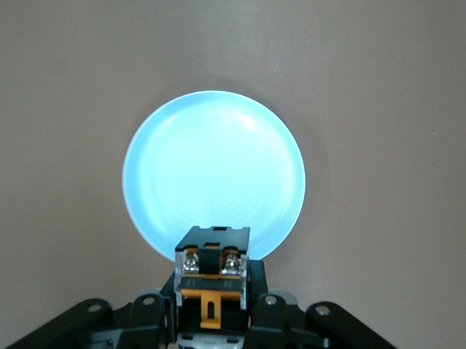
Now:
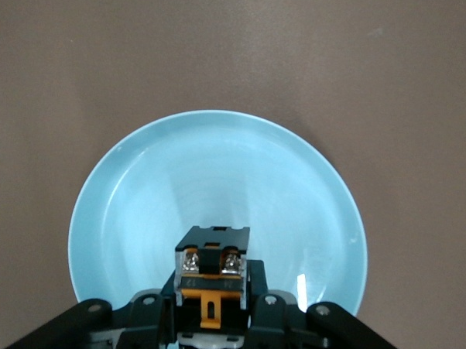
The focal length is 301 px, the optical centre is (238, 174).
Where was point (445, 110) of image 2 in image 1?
[351, 88]
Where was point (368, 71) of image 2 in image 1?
[304, 65]
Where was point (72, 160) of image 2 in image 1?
[120, 126]
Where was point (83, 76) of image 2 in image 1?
[126, 72]
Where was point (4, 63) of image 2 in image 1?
[74, 64]
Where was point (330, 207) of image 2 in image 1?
[283, 148]
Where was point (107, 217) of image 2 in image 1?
[144, 161]
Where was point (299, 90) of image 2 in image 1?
[263, 78]
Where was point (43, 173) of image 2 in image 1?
[100, 135]
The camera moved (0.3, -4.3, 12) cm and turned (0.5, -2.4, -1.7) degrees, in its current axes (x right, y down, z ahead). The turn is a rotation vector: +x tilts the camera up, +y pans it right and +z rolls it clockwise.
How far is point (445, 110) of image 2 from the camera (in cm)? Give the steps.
Same point in image 1: (351, 88)
Lens distortion: small
Corrected for the turn = (351, 88) rotated by (-0.5, 2.4, 1.7) degrees = (368, 93)
Parallax in x = 368 − 445 = -77 px
Pixels from centre = 368 − 238 = 130 px
Depth = (focal length × move right − pixels from centre × move ahead) / parallax = (301 × 0.3 − 130 × 12) / (-77) = (90.3 − 1560) / (-77) = -1469.7 / (-77) = 19.1 cm
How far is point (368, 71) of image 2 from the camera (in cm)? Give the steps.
Same point in image 1: (304, 65)
Lens distortion: small
Corrected for the turn = (304, 65) rotated by (-0.5, 2.4, 1.7) degrees = (320, 69)
Parallax in x = 320 − 368 = -48 px
Pixels from centre = 320 − 238 = 82 px
Depth = (focal length × move right − pixels from centre × move ahead) / parallax = (301 × 0.3 − 82 × 12) / (-48) = (90.3 − 984) / (-48) = -893.7 / (-48) = 18.6 cm
